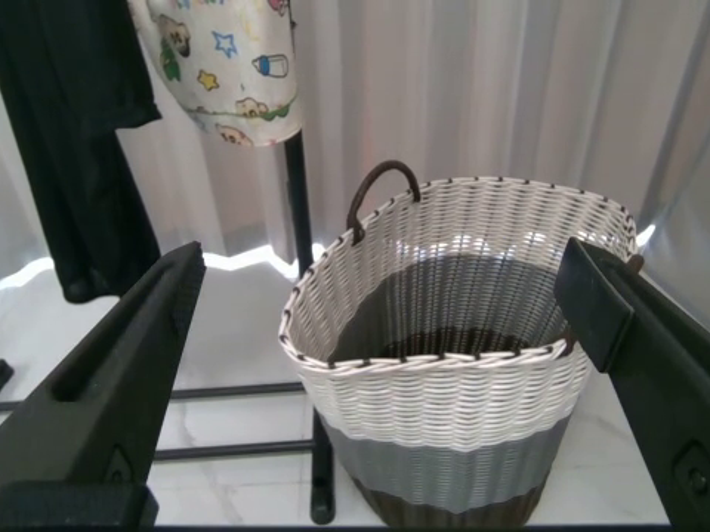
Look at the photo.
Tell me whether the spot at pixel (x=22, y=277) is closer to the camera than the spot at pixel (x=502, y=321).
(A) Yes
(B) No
B

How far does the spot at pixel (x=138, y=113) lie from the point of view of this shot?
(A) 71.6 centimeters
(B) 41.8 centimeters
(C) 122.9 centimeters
B

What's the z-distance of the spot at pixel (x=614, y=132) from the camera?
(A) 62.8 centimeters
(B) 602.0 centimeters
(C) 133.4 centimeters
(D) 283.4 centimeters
C

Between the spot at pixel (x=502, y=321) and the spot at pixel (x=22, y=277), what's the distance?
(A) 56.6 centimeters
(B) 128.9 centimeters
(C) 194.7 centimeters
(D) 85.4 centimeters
B

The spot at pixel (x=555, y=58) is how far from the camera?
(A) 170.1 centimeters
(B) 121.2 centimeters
B

